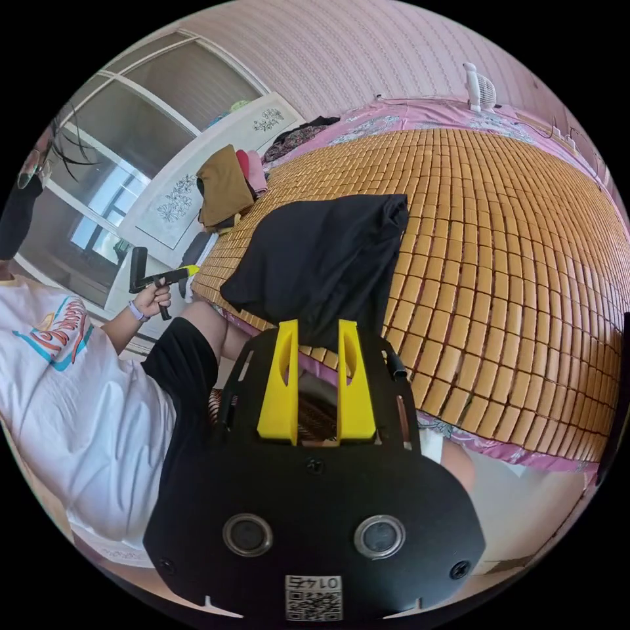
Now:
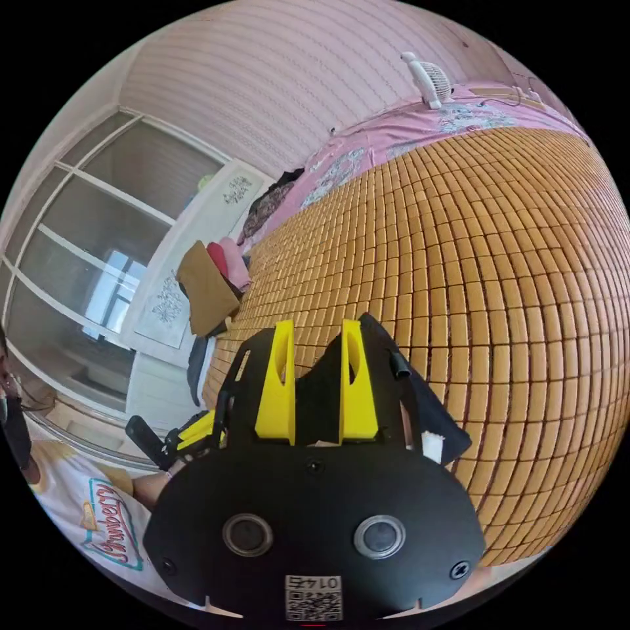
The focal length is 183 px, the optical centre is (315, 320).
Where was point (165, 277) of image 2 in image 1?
[177, 180]
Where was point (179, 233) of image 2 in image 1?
[201, 145]
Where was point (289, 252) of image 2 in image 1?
[311, 171]
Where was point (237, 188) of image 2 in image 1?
[269, 119]
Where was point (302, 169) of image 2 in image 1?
[338, 118]
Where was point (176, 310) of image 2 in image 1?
[181, 213]
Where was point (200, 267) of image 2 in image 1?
[225, 166]
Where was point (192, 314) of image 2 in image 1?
[204, 205]
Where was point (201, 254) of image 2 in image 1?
[230, 156]
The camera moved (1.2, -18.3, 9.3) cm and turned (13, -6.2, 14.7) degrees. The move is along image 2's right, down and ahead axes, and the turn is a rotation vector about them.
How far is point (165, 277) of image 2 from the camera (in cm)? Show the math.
In image 1: (177, 180)
Lens distortion: too large to triangulate
Depth by eye ≈ 99.6 cm
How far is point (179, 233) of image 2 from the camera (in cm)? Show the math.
In image 1: (201, 145)
Lens distortion: too large to triangulate
Depth by eye ≈ 105.7 cm
